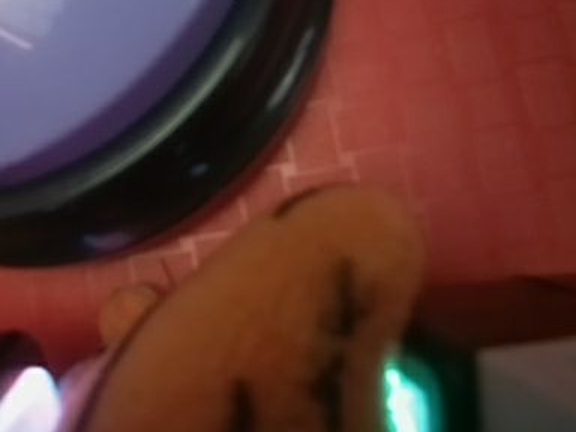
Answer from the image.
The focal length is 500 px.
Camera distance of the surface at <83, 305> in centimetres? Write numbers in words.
Seven centimetres.
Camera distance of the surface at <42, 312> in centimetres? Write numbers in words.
Seven centimetres.
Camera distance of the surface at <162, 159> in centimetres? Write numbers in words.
Five centimetres.
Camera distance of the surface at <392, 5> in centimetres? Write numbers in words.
Eight centimetres.
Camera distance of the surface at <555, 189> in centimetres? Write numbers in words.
Eight centimetres.
